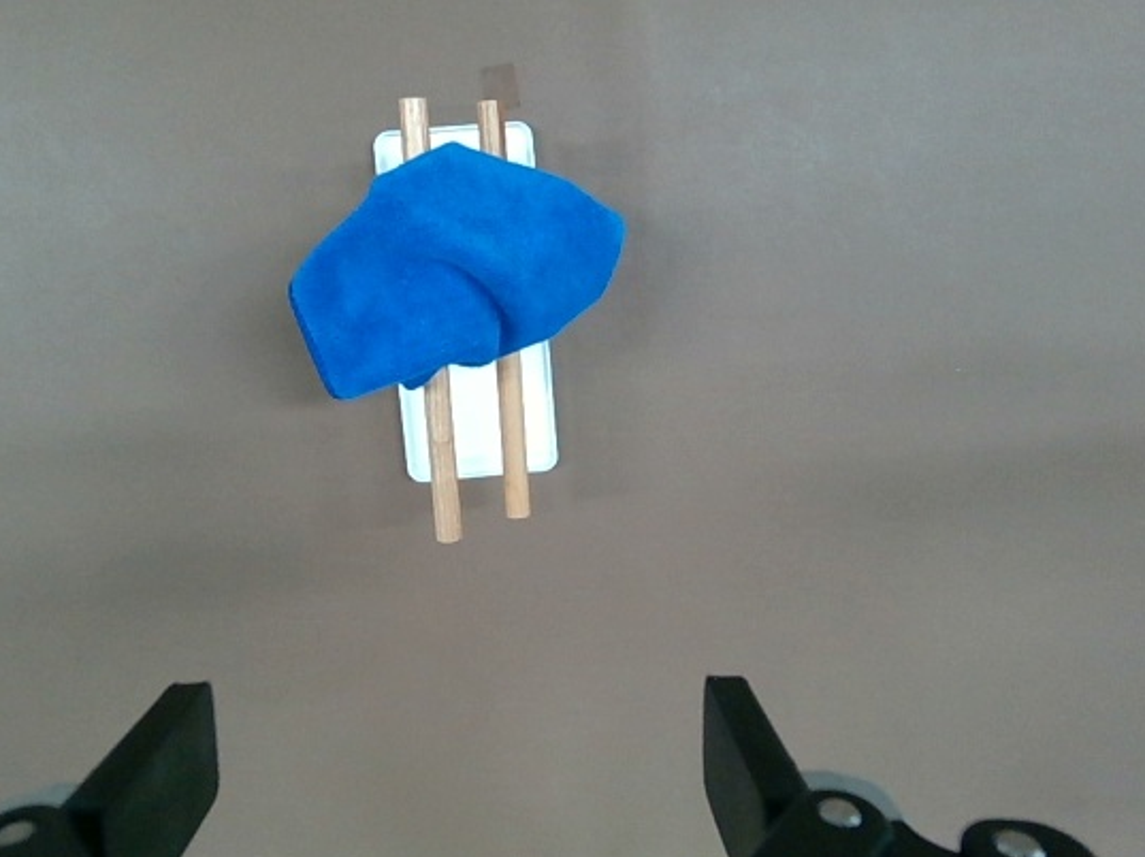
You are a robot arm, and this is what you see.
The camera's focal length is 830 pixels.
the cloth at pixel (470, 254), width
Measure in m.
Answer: About 0.108m.
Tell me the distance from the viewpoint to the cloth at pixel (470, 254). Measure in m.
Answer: I'd estimate 0.394m.
